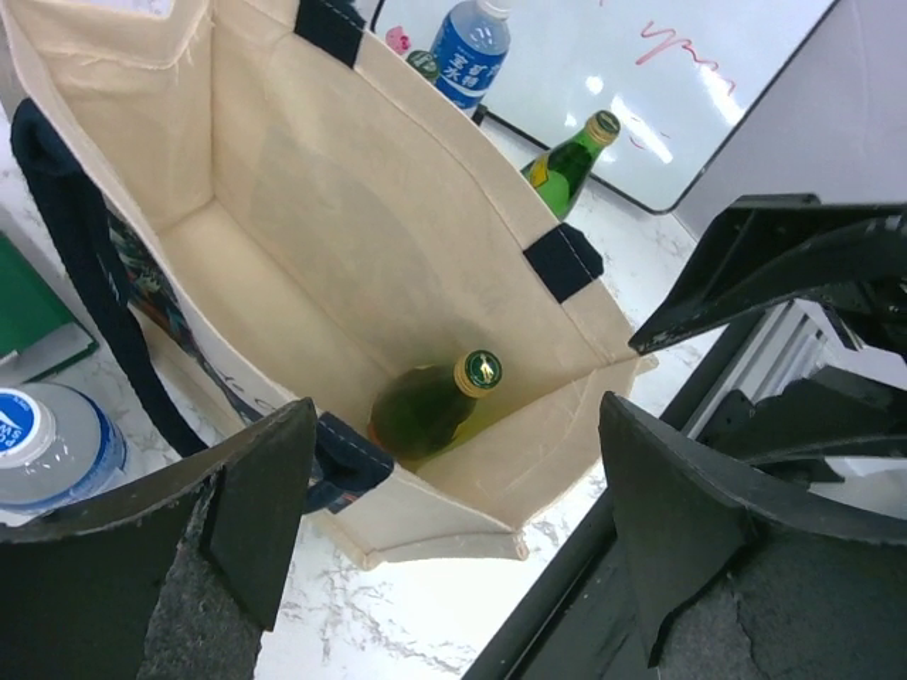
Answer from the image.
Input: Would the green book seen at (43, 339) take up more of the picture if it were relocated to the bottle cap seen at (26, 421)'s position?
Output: yes
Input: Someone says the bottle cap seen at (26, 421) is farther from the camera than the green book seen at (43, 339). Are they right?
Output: no
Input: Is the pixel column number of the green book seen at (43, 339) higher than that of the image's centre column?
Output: no
